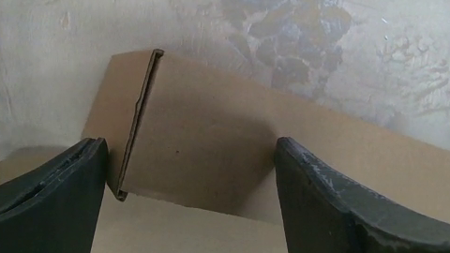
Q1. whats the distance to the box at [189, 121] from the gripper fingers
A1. Distance is 0.7 in.

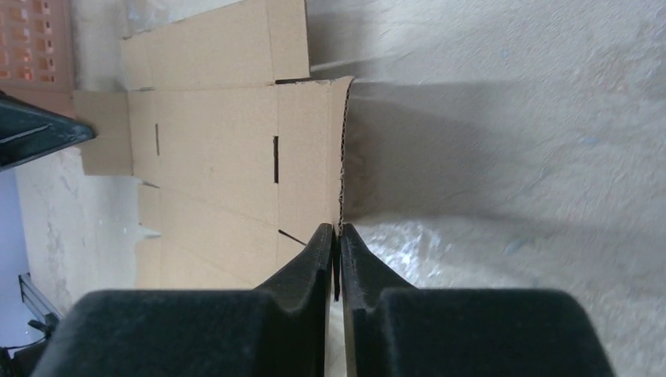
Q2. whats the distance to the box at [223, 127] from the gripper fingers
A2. Distance is 5.6 in.

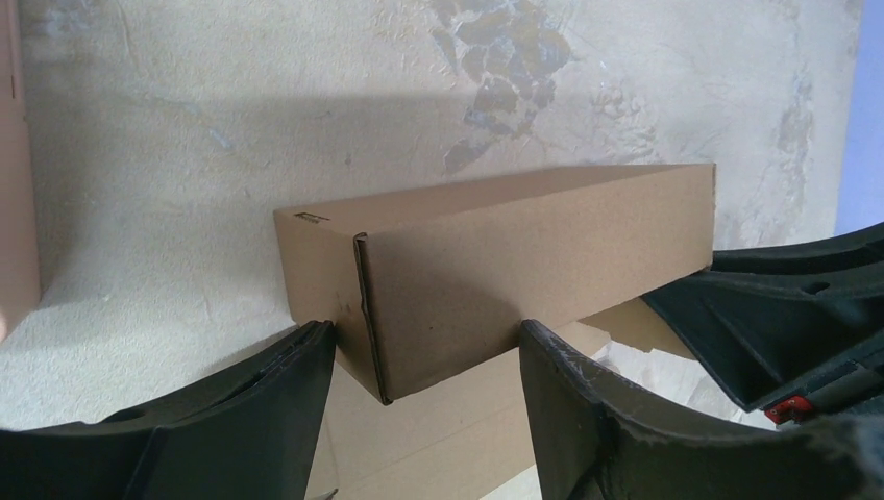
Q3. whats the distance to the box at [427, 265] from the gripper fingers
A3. Distance is 1.2 in.

